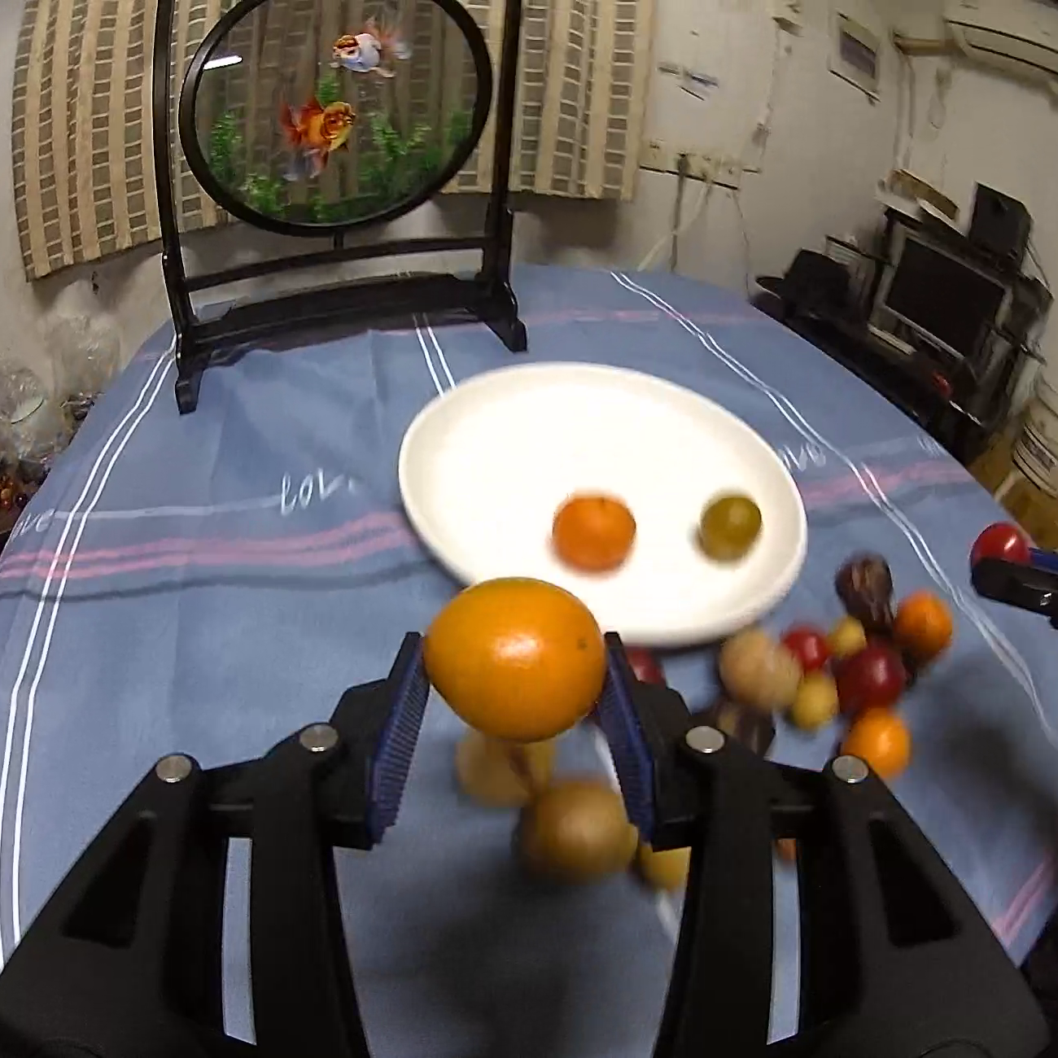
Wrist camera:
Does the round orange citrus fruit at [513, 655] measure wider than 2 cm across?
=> Yes.
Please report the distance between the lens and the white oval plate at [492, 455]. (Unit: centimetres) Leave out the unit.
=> 33.7
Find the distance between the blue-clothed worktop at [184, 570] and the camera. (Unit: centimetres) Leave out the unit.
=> 24.4
